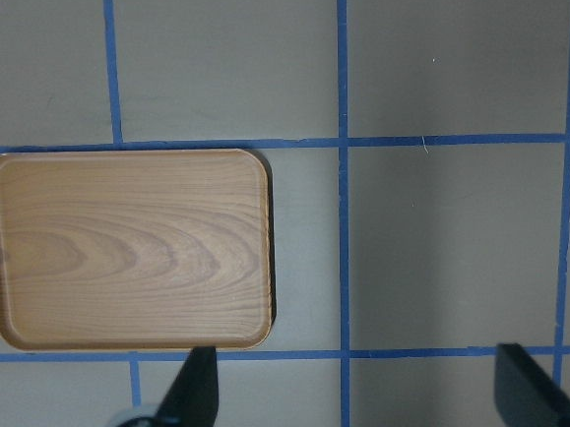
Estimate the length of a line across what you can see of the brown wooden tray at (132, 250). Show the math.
True size ≈ 22.2 cm
Opposite edges: (132, 152), (136, 348)
Size in pixels = √((136 − 132)² + (348 − 152)²) = 196 px
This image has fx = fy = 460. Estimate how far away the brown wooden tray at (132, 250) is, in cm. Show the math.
Distance = focal length × true size ÷ size in pixels = 460 × 22.2 ÷ 196 = 52.1 cm
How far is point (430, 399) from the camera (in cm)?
52.5
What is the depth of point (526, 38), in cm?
47.5
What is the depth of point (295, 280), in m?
0.51
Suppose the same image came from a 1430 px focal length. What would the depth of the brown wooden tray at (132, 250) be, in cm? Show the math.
Distance = focal length × true size ÷ size in pixels = 1430 × 22.2 ÷ 196 = 162.0 cm
